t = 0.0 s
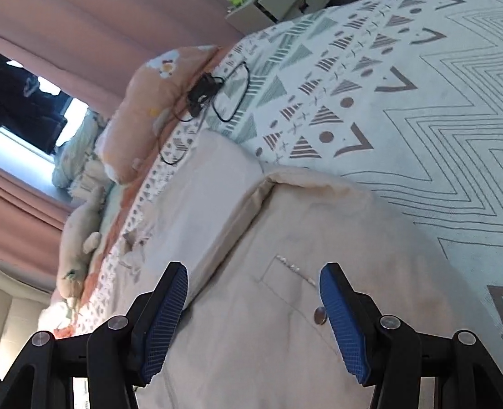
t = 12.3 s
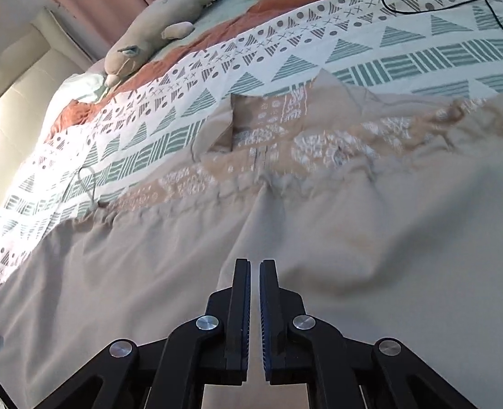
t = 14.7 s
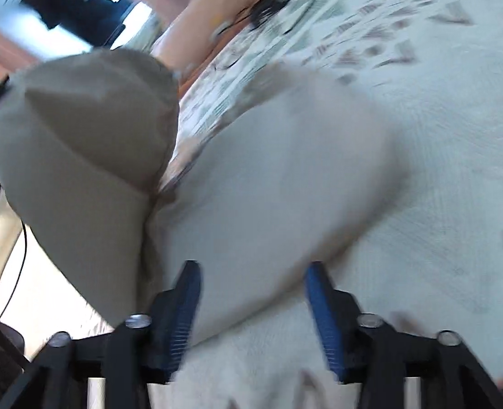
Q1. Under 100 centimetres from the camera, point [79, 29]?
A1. no

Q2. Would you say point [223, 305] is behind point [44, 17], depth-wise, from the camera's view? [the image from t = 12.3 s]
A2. no

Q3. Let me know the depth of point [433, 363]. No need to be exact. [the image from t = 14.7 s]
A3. Roughly 6 centimetres from the viewpoint.

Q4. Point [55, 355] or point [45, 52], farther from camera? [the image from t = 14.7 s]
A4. Point [45, 52] is the farther one.

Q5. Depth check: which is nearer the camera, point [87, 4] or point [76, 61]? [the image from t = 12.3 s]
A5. Should be point [87, 4].

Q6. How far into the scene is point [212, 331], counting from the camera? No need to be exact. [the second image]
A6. About 7 centimetres.

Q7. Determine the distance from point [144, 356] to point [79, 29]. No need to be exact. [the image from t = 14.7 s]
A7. I get 201 centimetres.

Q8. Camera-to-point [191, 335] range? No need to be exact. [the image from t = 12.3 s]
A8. Somewhere near 7 centimetres.

